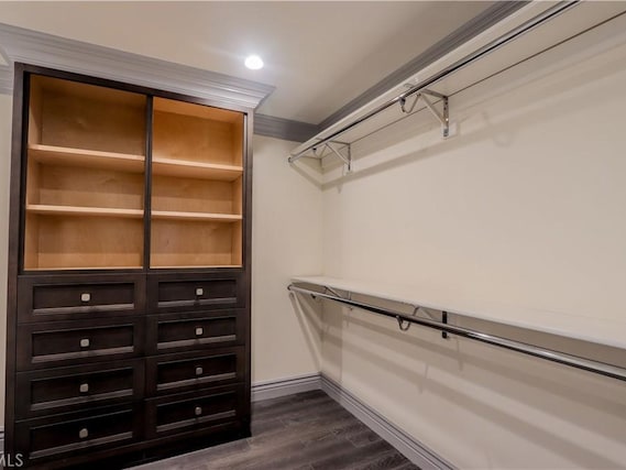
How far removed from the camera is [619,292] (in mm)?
1163

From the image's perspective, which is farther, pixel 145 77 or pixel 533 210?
pixel 145 77

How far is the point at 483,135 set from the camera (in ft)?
5.28

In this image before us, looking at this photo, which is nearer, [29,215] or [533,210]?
[533,210]

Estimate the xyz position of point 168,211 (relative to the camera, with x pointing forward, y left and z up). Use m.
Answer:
(2.27, 1.01, 0.16)

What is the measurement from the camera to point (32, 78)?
1.78m

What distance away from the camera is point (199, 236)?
244cm

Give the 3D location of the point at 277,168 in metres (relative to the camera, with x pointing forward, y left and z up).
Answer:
(2.82, 0.31, 0.57)

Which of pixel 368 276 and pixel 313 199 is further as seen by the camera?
pixel 313 199

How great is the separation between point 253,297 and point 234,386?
2.42 ft

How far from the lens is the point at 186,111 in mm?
2270

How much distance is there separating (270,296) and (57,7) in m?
2.19

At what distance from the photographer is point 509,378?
4.85 feet

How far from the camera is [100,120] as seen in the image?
7.09 ft

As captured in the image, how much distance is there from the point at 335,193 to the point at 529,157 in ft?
5.16

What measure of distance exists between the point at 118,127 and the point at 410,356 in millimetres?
2419

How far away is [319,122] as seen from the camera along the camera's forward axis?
9.66 feet

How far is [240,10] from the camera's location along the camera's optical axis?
61.0 inches

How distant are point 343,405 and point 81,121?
2.76 m

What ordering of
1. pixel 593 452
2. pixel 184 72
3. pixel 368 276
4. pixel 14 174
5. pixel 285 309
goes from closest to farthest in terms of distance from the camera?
pixel 593 452, pixel 14 174, pixel 184 72, pixel 368 276, pixel 285 309

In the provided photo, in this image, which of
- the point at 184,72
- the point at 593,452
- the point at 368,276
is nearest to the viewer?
the point at 593,452

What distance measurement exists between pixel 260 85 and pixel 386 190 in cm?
110

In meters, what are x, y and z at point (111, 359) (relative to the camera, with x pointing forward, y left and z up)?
(1.83, 1.14, -0.70)
